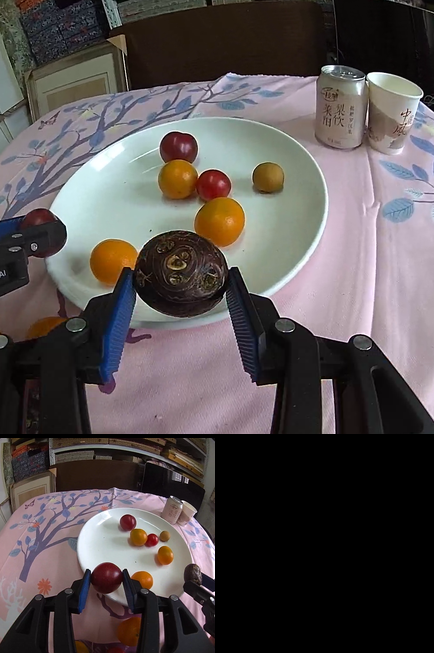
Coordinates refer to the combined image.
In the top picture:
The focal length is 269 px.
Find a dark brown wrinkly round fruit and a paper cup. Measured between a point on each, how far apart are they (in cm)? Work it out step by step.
Dark brown wrinkly round fruit: pixel (181, 272), depth ≈ 11.0 cm
Paper cup: pixel (391, 113), depth ≈ 21.2 cm
Offset across the image ≈ 26.2 cm
Depth offset = 21.2 − 11.0 = 10.2 cm
Straight-line distance = √(offset across the image² + depth offset²) = √(26.2² + 10.2²) = 28.1 cm
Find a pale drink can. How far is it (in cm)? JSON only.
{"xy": [341, 113], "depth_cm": 24.5}
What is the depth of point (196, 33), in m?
0.91
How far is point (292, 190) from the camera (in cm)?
22.8
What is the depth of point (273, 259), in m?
0.18
